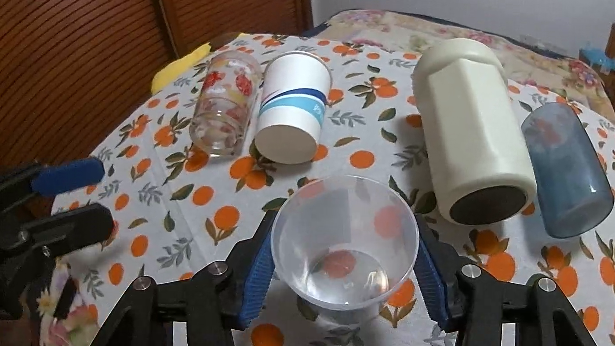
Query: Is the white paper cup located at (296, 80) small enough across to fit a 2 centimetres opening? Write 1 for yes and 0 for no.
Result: 0
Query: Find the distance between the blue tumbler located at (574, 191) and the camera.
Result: That's 13.4 centimetres.
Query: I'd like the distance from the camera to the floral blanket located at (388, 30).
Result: Around 109.7 centimetres.
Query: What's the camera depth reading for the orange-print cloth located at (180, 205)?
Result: Maybe 20.1 centimetres.
